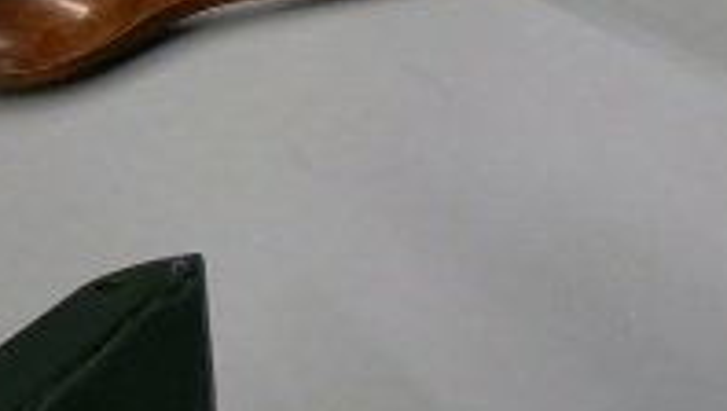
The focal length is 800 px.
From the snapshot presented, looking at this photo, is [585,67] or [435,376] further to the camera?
[585,67]

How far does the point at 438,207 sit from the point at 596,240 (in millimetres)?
34

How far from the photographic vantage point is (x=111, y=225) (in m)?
0.187

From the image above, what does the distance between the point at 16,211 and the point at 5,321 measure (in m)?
0.033

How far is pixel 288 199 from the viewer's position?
0.180 metres

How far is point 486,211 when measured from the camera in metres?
0.164

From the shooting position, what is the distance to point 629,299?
141 millimetres

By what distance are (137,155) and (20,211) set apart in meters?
0.028

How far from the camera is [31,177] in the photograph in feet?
0.672

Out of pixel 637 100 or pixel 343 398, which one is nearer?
pixel 343 398

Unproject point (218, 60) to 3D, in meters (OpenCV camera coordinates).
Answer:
(-0.037, -0.038, 0.221)

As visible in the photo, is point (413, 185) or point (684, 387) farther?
point (413, 185)

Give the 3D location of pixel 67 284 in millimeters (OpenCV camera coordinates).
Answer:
(-60, 17, 178)

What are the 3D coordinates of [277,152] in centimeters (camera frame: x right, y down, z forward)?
(-1.9, -1.2, 19.1)

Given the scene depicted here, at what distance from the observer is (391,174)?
0.178m

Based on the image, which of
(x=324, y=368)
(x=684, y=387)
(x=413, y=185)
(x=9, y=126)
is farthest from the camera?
(x=9, y=126)

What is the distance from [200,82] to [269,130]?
3.0cm

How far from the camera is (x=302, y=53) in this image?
21.6cm

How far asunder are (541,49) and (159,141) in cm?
9.5

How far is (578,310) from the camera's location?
0.142 meters

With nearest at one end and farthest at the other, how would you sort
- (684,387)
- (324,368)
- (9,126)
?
(684,387) → (324,368) → (9,126)

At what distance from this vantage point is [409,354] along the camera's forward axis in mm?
145

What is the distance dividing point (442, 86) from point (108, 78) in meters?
0.092
